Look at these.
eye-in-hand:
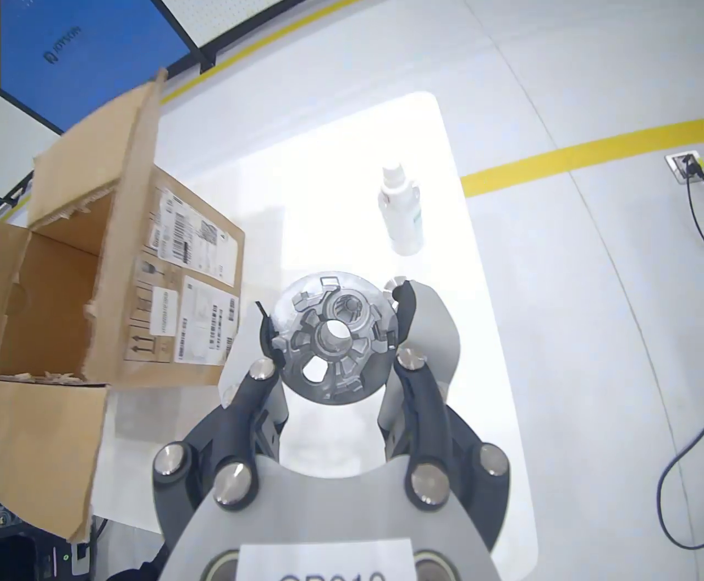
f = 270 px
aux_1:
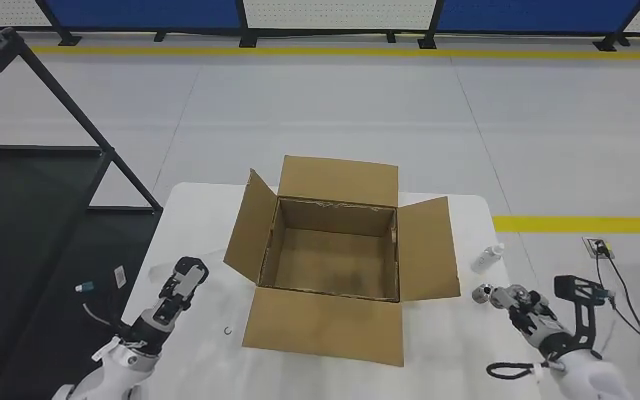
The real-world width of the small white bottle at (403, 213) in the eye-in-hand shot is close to 0.039 meters.
